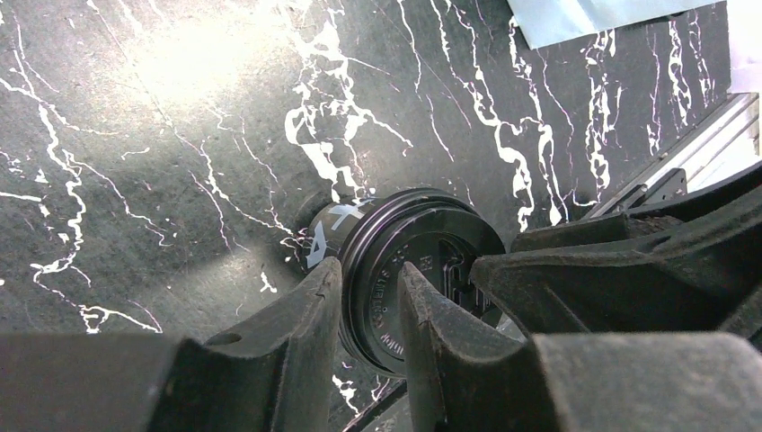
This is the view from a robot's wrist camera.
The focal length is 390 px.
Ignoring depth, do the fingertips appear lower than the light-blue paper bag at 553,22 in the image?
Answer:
Yes
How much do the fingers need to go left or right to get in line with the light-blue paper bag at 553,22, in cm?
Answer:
13.2 cm right
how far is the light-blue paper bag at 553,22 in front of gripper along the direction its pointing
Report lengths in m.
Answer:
Approximately 0.205 m
